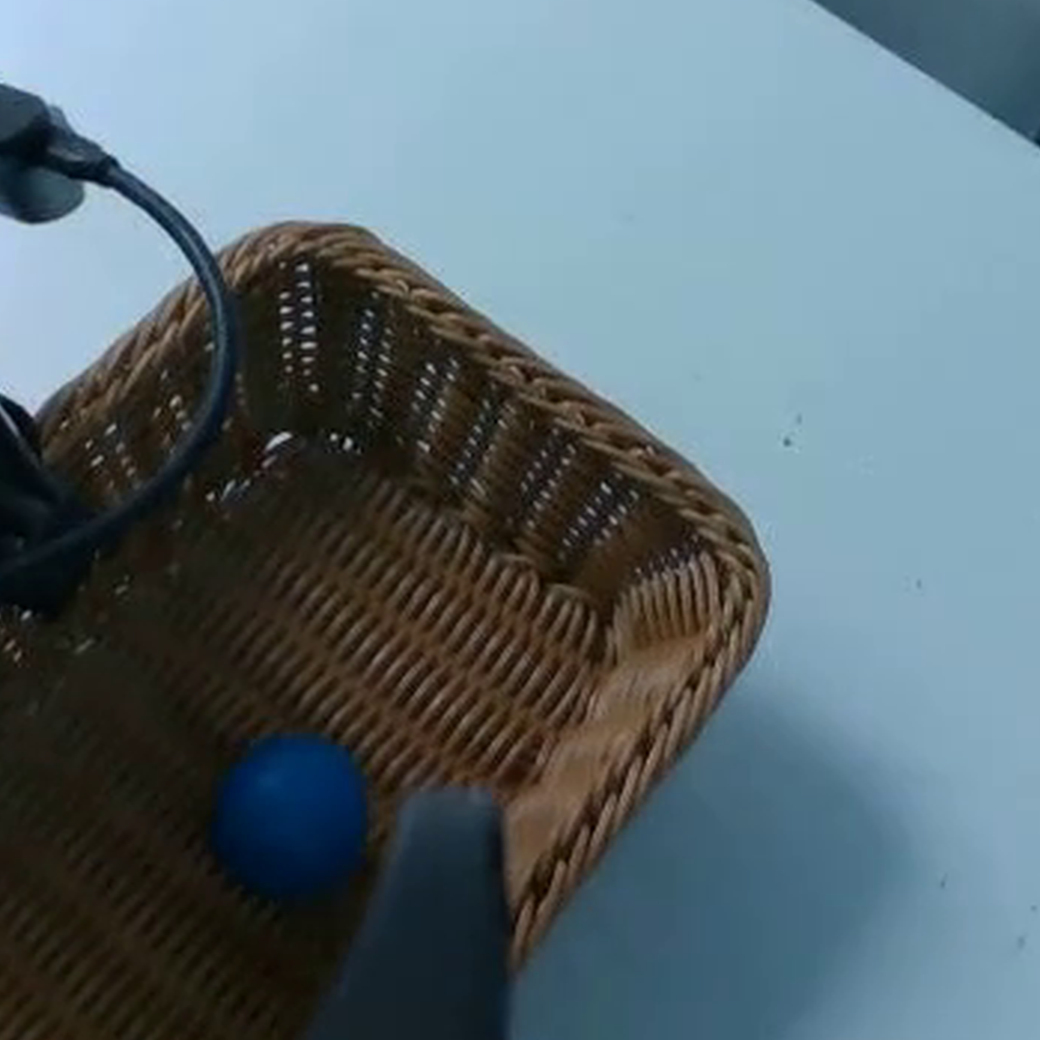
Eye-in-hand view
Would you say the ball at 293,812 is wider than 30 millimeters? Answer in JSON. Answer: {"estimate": true}
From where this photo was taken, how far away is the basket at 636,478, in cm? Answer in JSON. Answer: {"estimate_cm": 52.7}
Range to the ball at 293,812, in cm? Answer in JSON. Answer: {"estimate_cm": 48.9}
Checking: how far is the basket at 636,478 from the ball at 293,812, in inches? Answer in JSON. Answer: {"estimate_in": 5.4}
